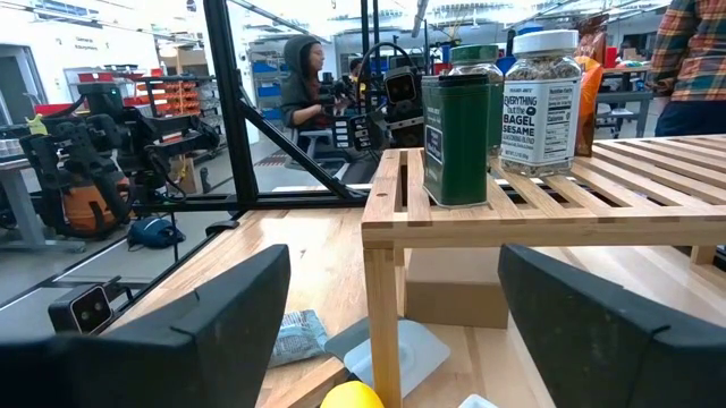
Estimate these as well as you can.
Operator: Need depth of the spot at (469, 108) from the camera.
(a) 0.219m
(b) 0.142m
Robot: (a)
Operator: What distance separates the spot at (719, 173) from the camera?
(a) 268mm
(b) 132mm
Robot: (a)
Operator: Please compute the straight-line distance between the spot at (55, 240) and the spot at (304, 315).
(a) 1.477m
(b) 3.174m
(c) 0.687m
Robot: (b)
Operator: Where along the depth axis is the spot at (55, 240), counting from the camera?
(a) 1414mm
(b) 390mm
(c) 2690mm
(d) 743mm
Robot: (c)
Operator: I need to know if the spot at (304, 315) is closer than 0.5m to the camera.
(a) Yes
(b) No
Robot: (a)
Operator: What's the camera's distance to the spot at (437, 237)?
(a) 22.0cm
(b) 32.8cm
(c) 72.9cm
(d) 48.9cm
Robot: (a)
